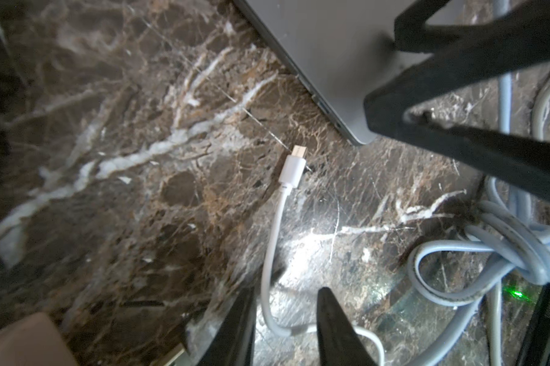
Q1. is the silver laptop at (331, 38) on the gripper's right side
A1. yes

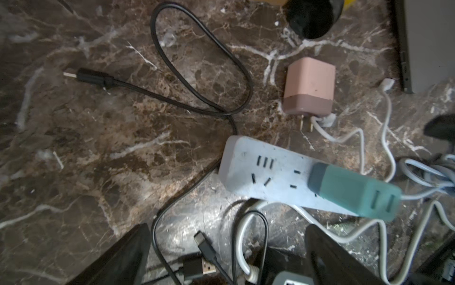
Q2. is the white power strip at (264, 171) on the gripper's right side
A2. yes

